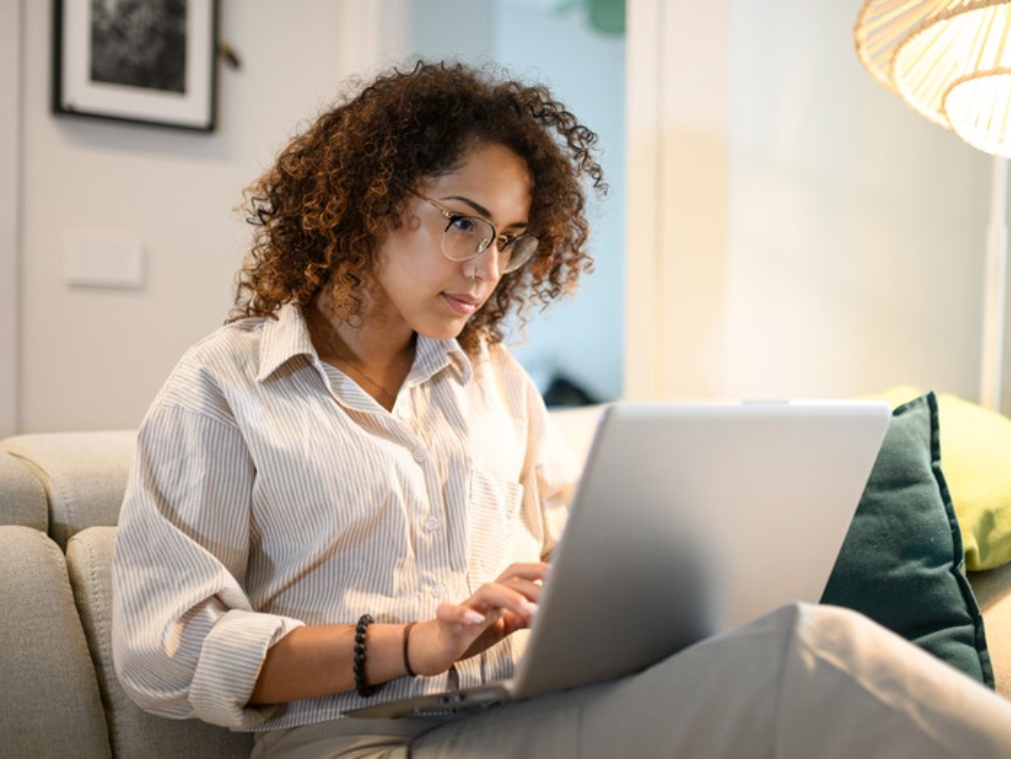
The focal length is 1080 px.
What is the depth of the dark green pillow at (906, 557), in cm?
128.6
